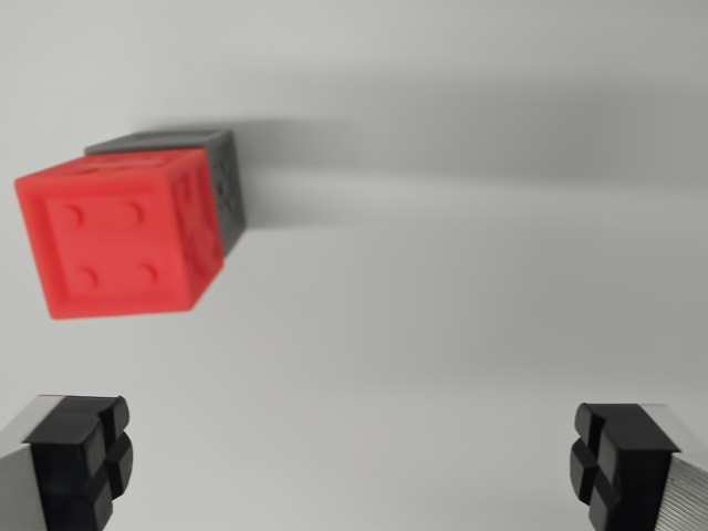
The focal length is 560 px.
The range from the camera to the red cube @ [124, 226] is 20.4 centimetres.
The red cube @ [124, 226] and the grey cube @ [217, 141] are 8.0 centimetres apart.
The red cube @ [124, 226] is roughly 7.1 centimetres across.
